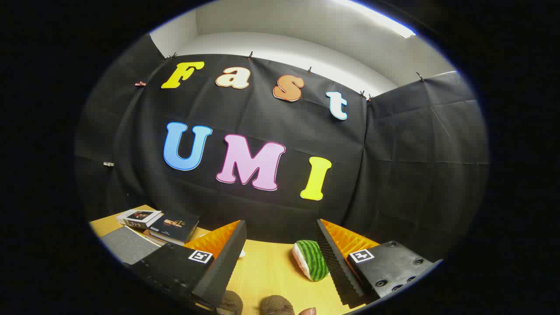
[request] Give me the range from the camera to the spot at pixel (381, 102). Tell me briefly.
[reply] About 38.2 inches from the camera.
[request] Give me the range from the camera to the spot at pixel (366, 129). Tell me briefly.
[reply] About 43.3 inches from the camera.
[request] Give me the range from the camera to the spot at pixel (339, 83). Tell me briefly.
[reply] About 42.2 inches from the camera.
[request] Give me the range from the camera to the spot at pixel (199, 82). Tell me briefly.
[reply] About 29.9 inches from the camera.
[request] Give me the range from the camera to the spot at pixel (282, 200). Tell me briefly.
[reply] About 34.3 inches from the camera.
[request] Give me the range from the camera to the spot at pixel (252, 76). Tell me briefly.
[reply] About 34.0 inches from the camera.
